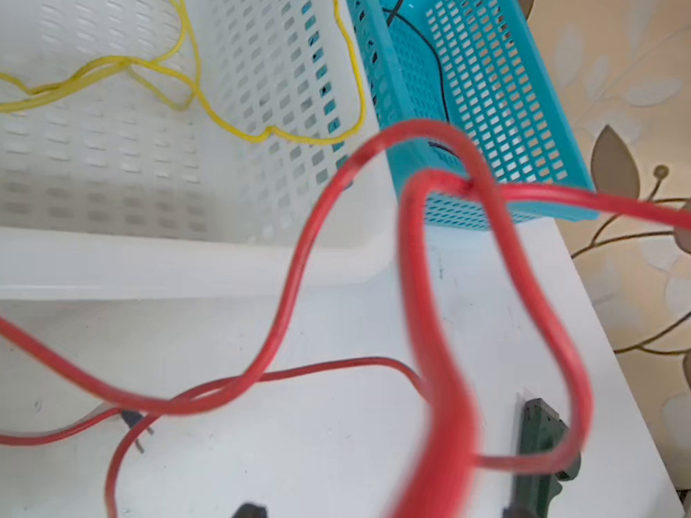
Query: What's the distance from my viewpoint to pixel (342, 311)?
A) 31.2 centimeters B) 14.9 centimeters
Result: A)
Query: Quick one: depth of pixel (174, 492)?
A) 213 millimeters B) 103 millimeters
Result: A)
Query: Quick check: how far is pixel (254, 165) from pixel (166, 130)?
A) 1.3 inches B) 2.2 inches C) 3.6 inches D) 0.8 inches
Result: B)
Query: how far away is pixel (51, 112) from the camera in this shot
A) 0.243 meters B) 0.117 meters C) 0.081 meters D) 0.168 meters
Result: A)
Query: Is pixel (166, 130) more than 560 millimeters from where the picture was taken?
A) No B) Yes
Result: A)
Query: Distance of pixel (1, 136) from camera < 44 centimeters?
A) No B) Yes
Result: B)
